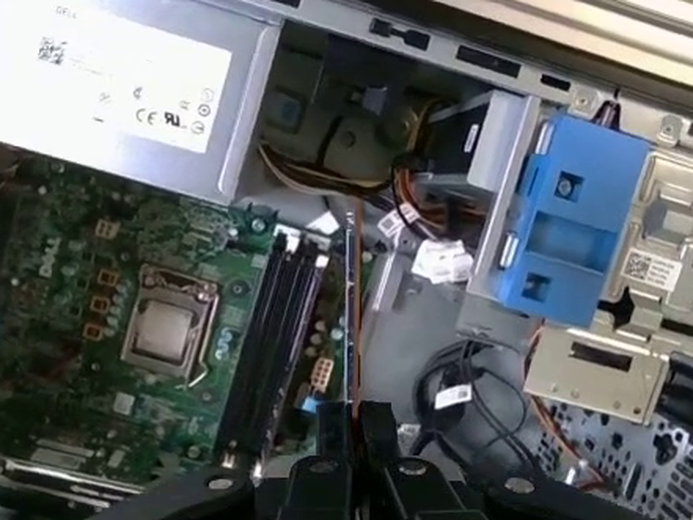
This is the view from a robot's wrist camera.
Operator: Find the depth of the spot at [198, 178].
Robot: 0.252m
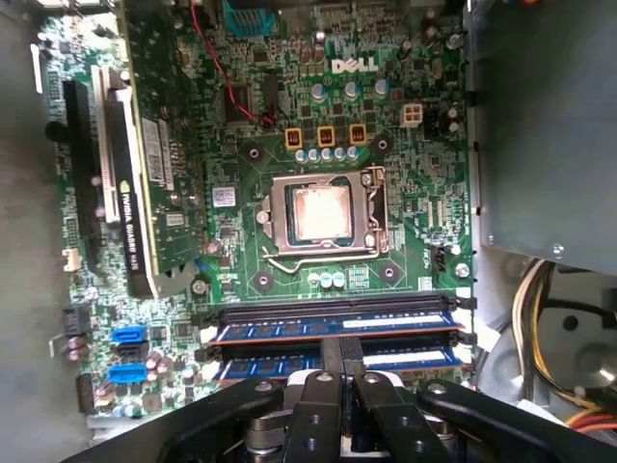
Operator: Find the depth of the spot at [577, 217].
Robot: 0.145m
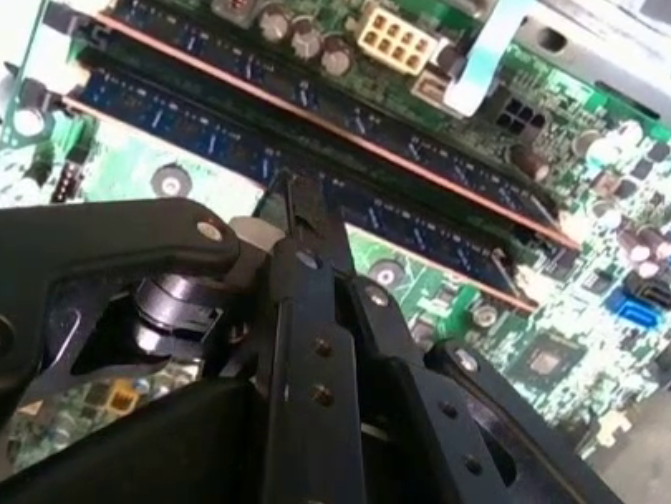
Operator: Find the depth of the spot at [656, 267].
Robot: 0.225m
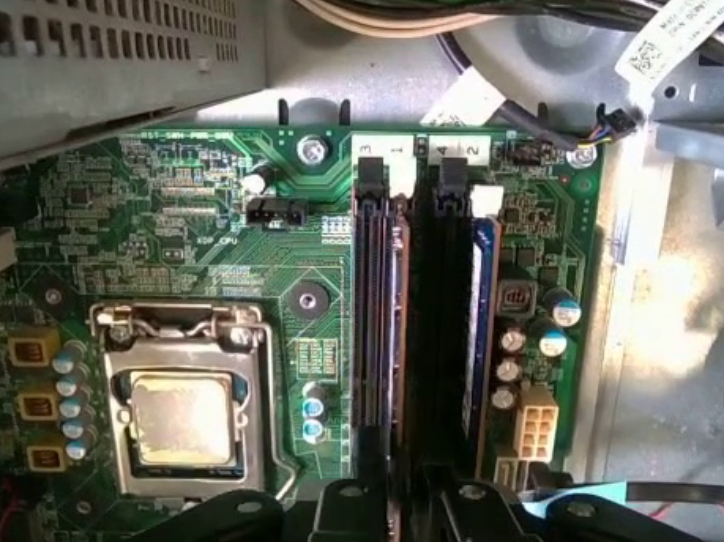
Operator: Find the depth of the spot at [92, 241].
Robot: 0.175m
